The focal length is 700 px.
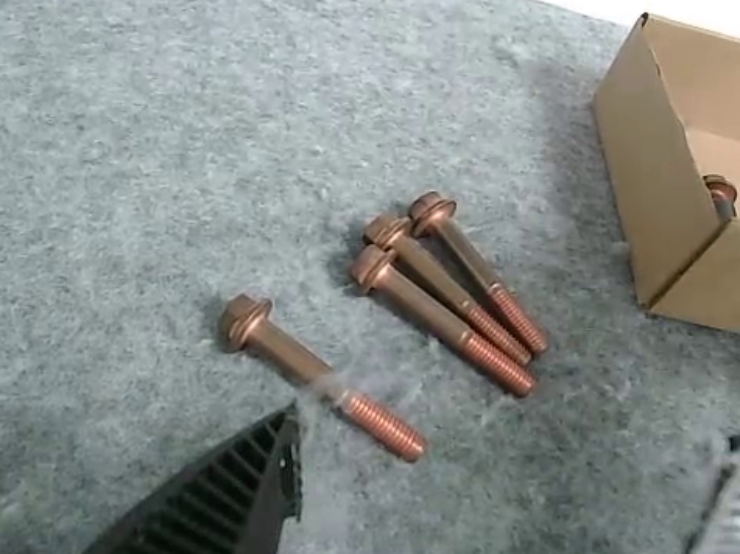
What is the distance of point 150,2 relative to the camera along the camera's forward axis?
348 millimetres

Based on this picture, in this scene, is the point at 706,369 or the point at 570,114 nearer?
the point at 706,369

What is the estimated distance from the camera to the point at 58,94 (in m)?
0.28

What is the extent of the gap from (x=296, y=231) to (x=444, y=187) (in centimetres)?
7.7

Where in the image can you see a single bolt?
(321, 377)

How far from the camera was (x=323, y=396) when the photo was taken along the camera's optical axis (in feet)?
0.73

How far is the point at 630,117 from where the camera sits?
1.129 ft

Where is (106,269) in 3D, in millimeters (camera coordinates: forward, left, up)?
(232, 88, 2)

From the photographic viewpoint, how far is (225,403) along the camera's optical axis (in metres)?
0.21

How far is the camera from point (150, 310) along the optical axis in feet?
0.74

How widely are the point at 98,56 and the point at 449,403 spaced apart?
214 mm

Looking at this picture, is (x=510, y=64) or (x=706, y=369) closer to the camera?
(x=706, y=369)

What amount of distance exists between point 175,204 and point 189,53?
0.333 ft

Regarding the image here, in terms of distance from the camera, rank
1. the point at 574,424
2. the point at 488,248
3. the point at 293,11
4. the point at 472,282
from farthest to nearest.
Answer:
the point at 293,11 → the point at 488,248 → the point at 472,282 → the point at 574,424

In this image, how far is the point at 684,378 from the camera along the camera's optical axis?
270mm

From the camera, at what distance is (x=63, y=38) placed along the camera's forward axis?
12.26 inches

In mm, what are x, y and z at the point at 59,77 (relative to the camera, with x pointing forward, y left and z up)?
(293, 129, 83)

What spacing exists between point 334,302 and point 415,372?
0.04 meters
